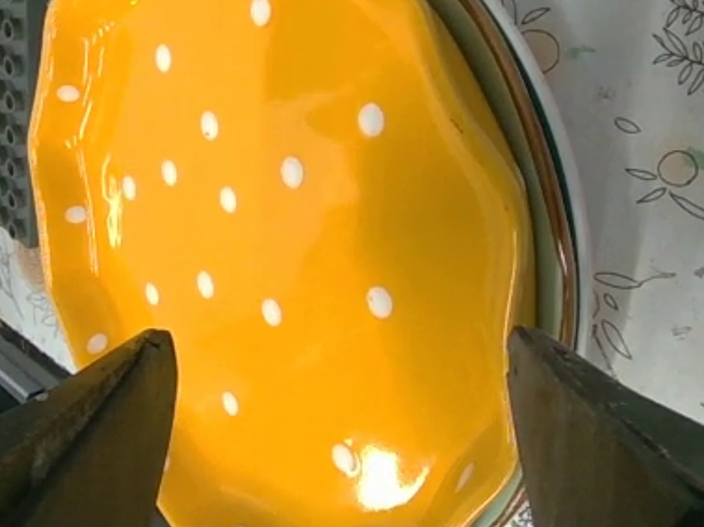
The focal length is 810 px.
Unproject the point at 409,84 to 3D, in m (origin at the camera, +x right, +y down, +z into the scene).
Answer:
(0.012, -0.038, 0.170)

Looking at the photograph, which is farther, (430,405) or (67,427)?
(430,405)

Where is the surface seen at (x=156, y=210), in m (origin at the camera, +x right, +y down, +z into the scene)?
(-0.061, -0.017, 0.251)

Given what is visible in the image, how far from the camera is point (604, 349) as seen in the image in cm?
19.6

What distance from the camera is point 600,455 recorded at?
9.7 cm

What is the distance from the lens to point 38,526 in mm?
85

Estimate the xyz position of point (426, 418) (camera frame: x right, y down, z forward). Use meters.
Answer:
(0.018, 0.037, 0.194)

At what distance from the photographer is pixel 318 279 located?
0.209 m

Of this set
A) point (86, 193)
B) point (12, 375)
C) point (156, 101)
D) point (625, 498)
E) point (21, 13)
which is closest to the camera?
point (625, 498)

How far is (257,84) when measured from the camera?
20.8cm

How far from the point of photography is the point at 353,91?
185mm

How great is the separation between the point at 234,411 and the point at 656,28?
16.0 cm

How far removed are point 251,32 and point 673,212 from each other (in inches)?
4.38

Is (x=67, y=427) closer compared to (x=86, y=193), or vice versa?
(x=67, y=427)

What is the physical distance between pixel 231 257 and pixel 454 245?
81 mm

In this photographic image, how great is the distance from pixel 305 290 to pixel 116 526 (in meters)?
0.107

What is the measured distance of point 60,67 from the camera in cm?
25.1

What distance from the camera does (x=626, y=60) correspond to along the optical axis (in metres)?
0.175

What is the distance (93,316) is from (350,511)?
0.117 metres

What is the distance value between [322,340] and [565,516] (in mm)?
109

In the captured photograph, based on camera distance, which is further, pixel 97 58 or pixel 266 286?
pixel 97 58

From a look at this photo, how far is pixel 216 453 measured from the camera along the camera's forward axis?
259 millimetres

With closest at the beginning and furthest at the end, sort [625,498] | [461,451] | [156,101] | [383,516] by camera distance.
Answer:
[625,498]
[461,451]
[383,516]
[156,101]
